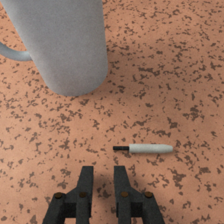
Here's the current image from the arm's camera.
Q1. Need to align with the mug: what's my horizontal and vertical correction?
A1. left 1.4 inches and up 4.1 inches

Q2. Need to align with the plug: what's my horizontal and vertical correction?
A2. right 1.4 inches and up 0.6 inches

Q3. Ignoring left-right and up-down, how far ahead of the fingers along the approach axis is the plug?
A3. 0.5 inches

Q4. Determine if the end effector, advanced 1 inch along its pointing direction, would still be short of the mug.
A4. no

